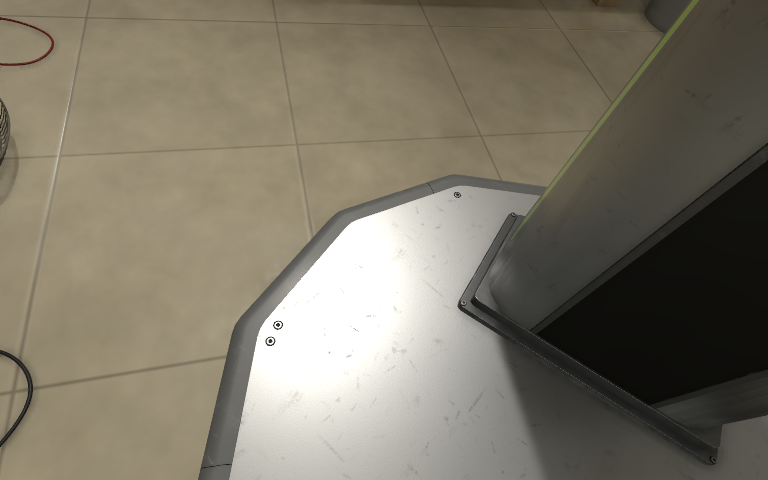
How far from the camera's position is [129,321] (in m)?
0.610

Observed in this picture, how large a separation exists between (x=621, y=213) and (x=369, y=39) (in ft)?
3.121

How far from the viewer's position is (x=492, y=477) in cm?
34.2

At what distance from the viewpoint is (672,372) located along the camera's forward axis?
1.087ft

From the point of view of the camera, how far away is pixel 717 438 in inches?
14.53

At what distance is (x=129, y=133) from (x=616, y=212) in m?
0.821

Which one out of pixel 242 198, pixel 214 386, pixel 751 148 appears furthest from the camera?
pixel 242 198

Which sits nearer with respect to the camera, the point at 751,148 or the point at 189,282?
the point at 751,148

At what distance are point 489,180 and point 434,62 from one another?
25.62 inches

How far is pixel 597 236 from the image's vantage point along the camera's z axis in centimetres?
28.1

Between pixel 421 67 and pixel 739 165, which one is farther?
pixel 421 67

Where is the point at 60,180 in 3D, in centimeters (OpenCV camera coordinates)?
(-53.5, -9.8, 71.1)

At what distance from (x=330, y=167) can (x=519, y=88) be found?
0.547 m

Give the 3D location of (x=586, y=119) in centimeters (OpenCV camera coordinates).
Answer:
(48.7, -29.0, 103.6)

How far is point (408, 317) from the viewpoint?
402 mm

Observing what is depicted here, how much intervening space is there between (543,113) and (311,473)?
949 mm

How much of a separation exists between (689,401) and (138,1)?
1.239 meters

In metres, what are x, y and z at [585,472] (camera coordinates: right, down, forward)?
(0.166, 0.192, 0.355)

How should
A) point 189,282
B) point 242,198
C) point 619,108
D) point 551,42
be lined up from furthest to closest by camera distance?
point 551,42, point 242,198, point 189,282, point 619,108

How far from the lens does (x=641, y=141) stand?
0.230 meters

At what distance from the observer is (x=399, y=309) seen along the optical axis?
40.5 cm

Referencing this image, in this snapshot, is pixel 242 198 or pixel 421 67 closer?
pixel 242 198

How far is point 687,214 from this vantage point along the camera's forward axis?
23.6cm
